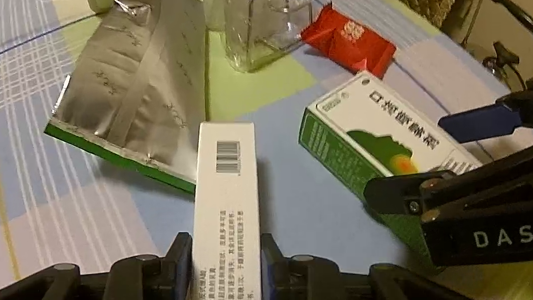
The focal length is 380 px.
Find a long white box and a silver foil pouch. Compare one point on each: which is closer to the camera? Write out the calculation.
Long white box: pixel (227, 212), depth: about 14.4 cm
Silver foil pouch: pixel (139, 92), depth: about 18.7 cm
Depths: 14.4 < 18.7
Closer: long white box
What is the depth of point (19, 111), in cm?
23.7
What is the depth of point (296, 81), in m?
0.26
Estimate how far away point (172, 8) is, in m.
0.23
